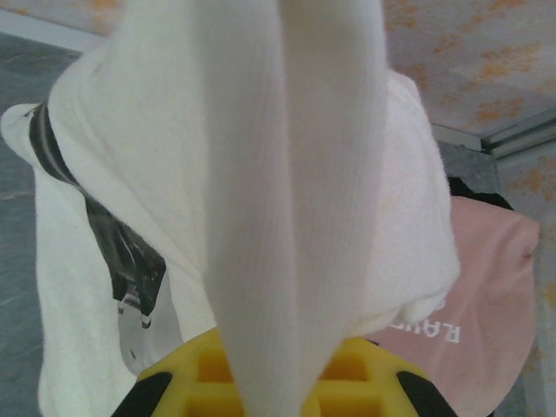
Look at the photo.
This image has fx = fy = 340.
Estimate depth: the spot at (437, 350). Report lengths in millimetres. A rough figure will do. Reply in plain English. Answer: Roughly 256 millimeters from the viewpoint.
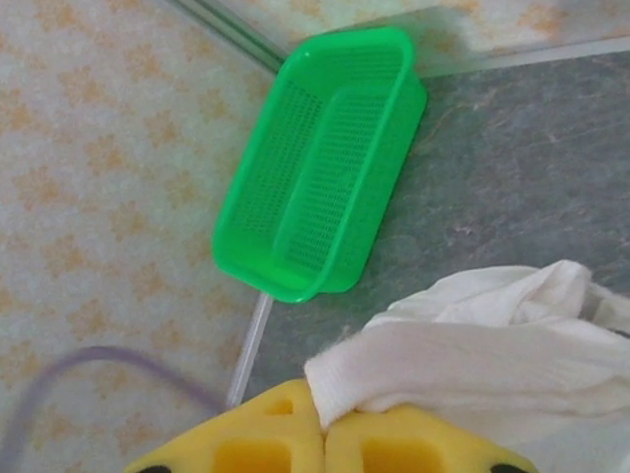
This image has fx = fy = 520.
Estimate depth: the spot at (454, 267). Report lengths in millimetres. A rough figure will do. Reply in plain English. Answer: Roughly 599 millimeters from the viewpoint.
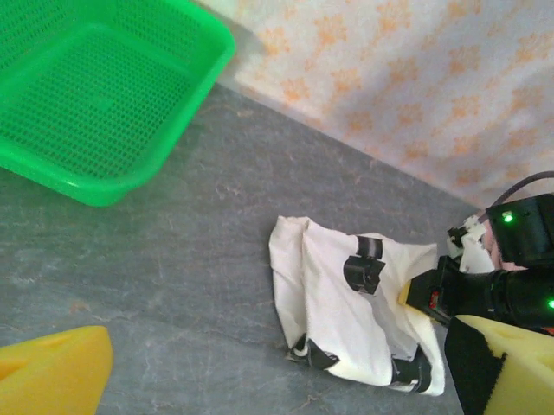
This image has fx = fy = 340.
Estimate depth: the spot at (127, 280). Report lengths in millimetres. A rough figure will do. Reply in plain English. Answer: Roughly 374 millimeters from the viewpoint.
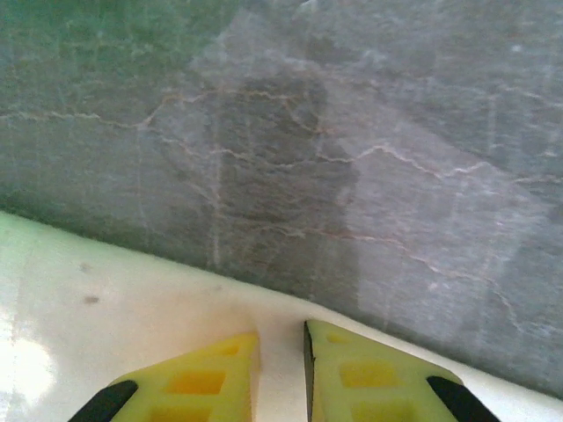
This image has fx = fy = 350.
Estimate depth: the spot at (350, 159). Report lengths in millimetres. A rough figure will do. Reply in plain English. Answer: Roughly 86 millimeters from the viewpoint.
